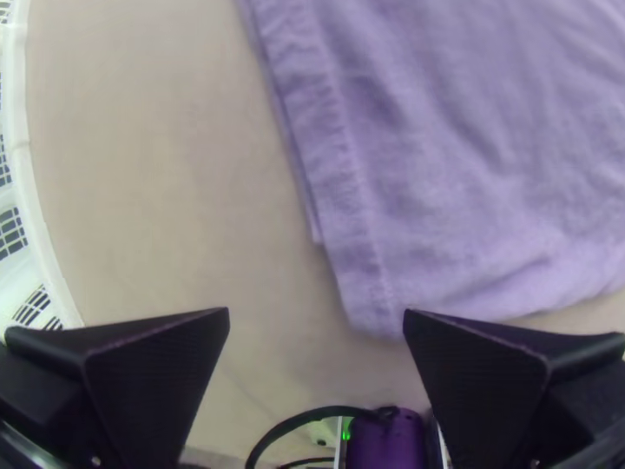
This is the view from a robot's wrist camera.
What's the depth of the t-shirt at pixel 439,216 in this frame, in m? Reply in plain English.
Roughly 0.122 metres.
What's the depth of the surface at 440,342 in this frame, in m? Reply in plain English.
Roughly 0.080 metres.
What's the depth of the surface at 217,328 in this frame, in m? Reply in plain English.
Roughly 0.098 metres.
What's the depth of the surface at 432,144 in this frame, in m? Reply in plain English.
Roughly 0.112 metres.
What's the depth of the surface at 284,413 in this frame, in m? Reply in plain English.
Roughly 0.189 metres.
